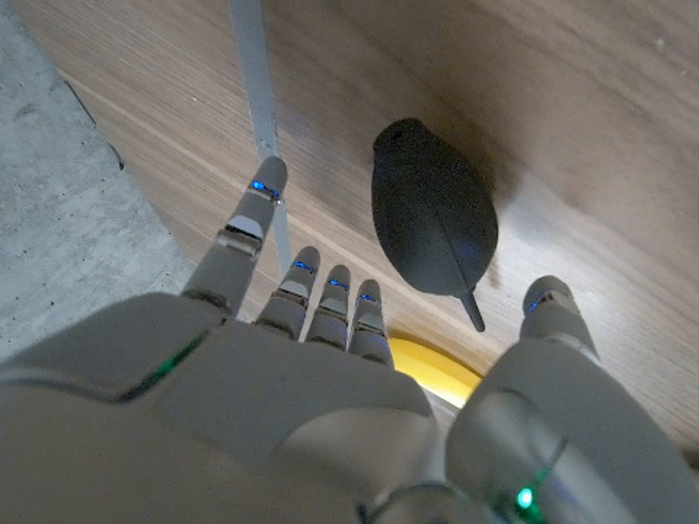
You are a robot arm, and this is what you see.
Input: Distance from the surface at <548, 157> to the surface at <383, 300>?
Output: ~20.1 centimeters
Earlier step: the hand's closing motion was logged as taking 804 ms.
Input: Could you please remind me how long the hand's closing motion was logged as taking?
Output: 804 ms
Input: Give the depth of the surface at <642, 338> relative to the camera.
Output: ~16.0 centimeters
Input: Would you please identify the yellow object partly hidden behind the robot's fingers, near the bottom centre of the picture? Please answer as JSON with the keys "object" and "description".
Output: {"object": "unclear, possibly a banana", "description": "smooth, curved yellow item, mostly hidden by the hand"}
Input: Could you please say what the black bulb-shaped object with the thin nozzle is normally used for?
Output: Blowing dust off things
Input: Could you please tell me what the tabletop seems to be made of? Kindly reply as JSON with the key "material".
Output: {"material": "wood or wood-effect laminate"}
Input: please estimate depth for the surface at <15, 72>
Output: ~29.6 centimeters
